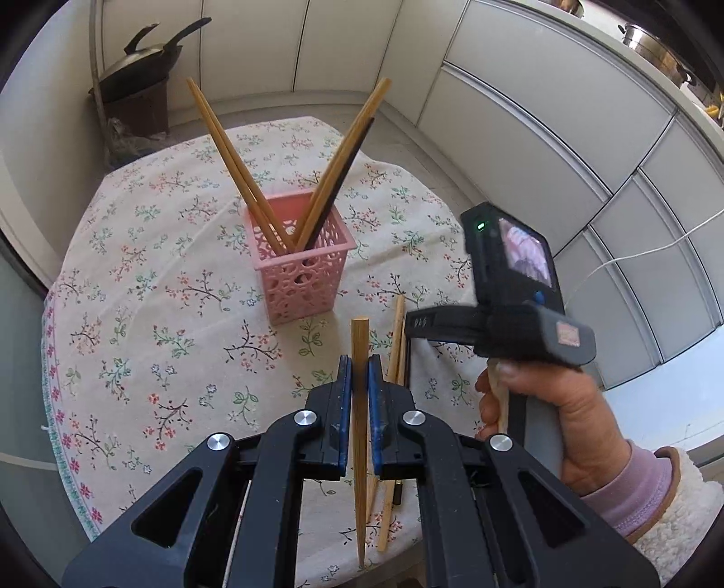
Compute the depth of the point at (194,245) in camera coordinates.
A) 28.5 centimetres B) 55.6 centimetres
A
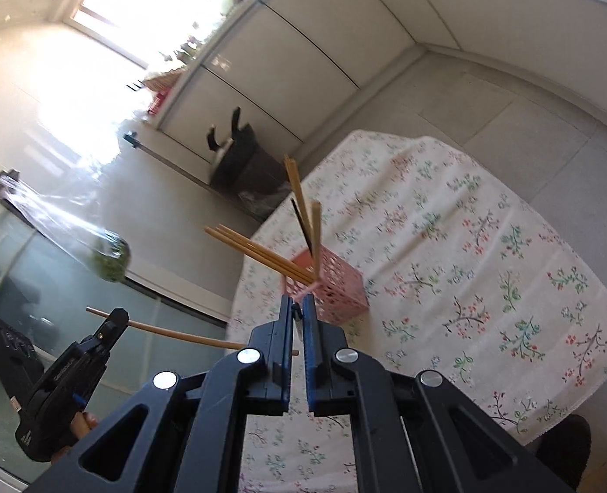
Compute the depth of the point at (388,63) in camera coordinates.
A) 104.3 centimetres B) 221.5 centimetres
A
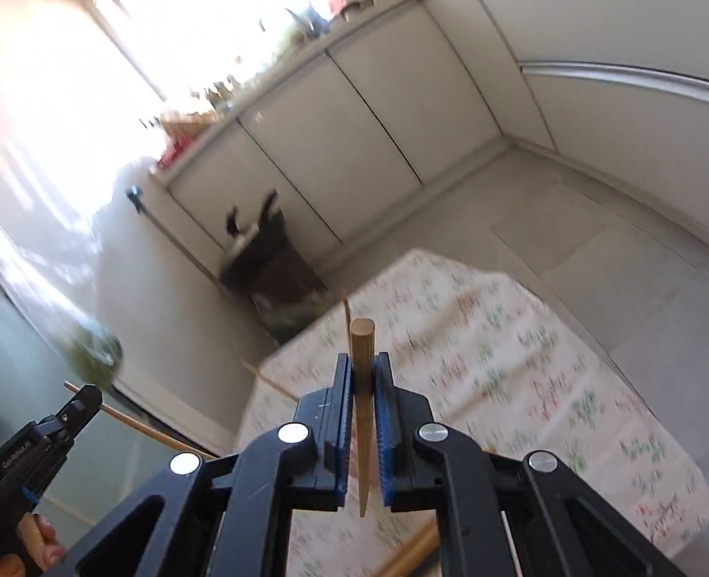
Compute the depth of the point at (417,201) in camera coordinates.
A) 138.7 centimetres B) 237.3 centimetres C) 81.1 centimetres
A
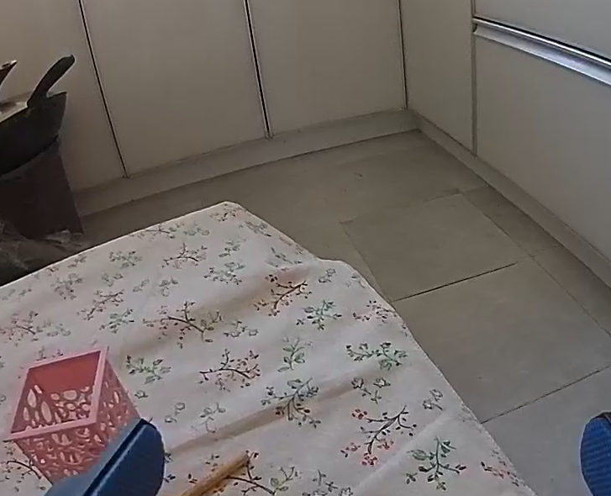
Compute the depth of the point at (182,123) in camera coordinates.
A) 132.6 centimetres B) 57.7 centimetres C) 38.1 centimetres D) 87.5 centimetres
A
